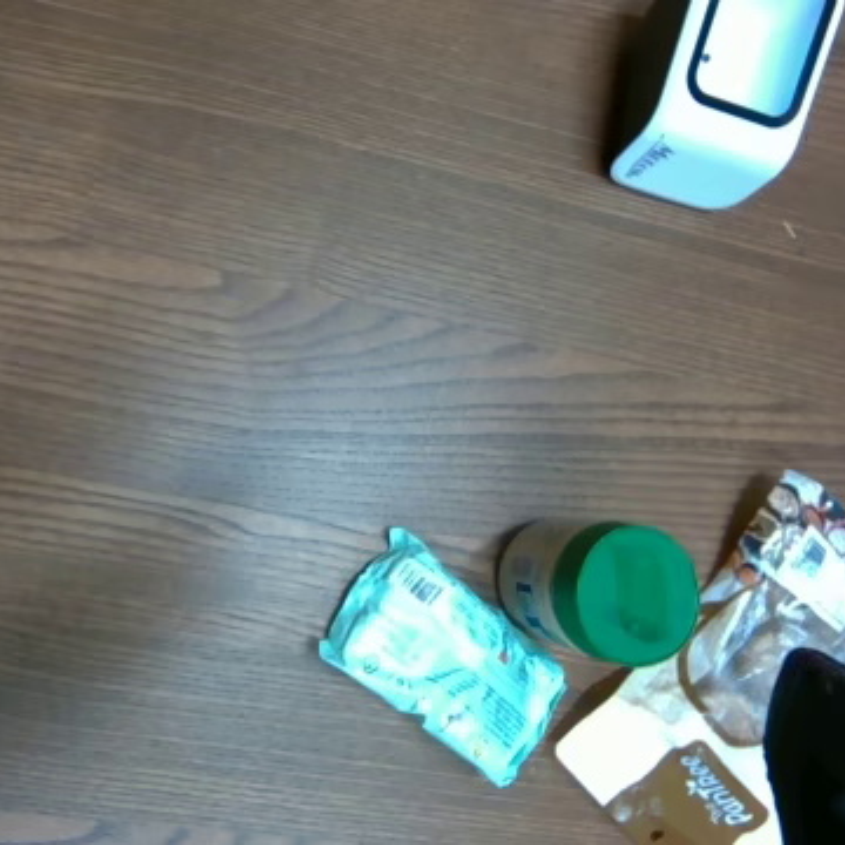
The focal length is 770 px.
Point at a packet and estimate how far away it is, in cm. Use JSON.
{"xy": [421, 641], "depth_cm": 39.0}
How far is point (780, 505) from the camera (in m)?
0.438
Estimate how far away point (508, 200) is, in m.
0.454
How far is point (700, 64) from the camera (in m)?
0.409
